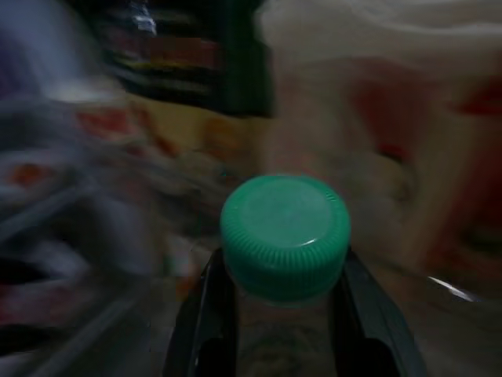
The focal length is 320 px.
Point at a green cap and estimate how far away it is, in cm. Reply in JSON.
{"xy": [286, 224], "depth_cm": 7.1}
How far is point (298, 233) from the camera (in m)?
0.070
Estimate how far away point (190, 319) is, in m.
0.072
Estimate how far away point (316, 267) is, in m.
0.067
